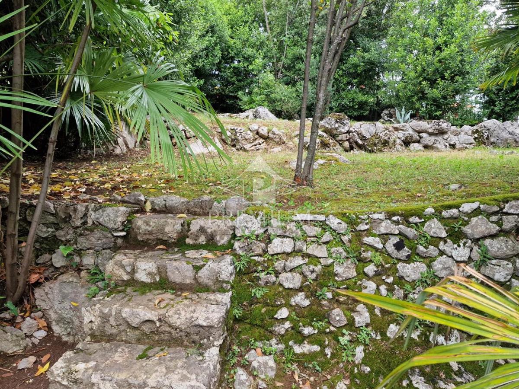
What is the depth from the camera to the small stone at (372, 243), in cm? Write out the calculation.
Edges: (362, 238), (383, 246)
Actual size across the view ≈ 19.7 cm
Size in pixels = √((383 − 362)² + (246 − 238)²) = 22 px
Focal length ≈ 290 px
Distance from the camera = focal length × actual size ÷ size in pixels = 290 × 19.7 ÷ 22 = 259.7 cm
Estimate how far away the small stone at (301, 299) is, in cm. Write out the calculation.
Edges: (290, 301), (310, 301)
Actual size across the view ≈ 16.8 cm
Size in pixels = 310 − 290 = 20 px
Distance from the camera = focal length × actual size ÷ size in pixels = 290 × 16.8 ÷ 20 = 243.6 cm
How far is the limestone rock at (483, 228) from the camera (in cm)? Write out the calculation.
Edges: (464, 234), (498, 226)
Actual size across the view ≈ 31.3 cm
Size in pixels = √((498 − 464)² + (234 − 226)²) = 35 px
Distance from the camera = focal length × actual size ÷ size in pixels = 290 × 31.3 ÷ 35 = 259.3 cm
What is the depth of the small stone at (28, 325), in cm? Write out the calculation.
Edges: (35, 320), (23, 333)
Actual size across the view ≈ 14.2 cm
Size in pixels = √((35 − 23)² + (333 − 320)²) = 18 px
Distance from the camera = focal length × actual size ÷ size in pixels = 290 × 14.2 ÷ 18 = 228.8 cm
